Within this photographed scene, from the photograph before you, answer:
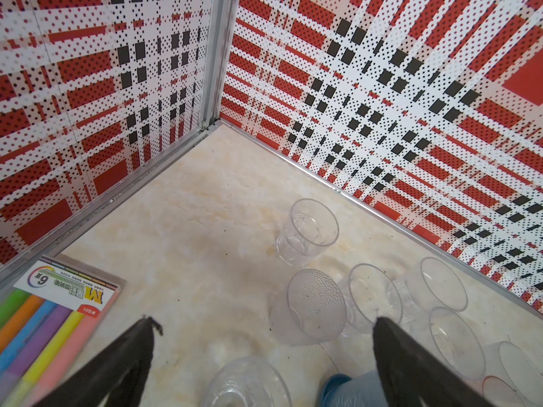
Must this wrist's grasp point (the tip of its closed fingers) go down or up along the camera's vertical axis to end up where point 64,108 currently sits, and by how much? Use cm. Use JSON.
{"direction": "up", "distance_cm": 16.1}

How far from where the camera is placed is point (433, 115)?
0.454m

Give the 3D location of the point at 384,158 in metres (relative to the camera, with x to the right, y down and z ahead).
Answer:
(0.262, -0.098, 0.545)

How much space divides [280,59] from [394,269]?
0.478 metres

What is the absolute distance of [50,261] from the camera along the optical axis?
0.875 feet

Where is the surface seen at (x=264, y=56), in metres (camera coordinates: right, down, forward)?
(-0.016, -0.295, 0.488)

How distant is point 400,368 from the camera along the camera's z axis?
0.080m

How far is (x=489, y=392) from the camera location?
1.021 ft

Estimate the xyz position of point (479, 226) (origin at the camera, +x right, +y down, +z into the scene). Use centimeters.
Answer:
(49.2, 5.1, 56.4)

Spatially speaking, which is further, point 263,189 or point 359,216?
point 359,216

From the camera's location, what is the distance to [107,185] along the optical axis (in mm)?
407

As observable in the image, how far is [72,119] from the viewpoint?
0.948 ft

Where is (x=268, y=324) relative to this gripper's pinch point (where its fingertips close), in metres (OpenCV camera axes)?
(-0.001, 0.116, 0.241)

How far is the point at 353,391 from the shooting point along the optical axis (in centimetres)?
24.9

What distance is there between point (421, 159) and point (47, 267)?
66.8 cm

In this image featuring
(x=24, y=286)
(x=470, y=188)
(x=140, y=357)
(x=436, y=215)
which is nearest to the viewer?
(x=140, y=357)

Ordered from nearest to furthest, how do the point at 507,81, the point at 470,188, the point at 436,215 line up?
the point at 507,81
the point at 470,188
the point at 436,215

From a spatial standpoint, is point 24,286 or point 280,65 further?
point 280,65

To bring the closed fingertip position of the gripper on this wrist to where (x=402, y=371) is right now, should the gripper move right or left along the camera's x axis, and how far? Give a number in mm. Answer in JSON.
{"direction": "right", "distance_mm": 47}

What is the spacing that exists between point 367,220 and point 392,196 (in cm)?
10.8

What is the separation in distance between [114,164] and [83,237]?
0.458 ft

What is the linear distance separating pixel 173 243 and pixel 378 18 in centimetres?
48.6

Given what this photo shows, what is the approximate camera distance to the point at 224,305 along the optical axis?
329 millimetres

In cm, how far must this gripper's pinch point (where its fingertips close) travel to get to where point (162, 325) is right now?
25.4

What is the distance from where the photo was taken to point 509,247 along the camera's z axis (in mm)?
566

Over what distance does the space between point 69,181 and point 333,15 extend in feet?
1.659

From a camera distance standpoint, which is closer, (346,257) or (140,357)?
(140,357)
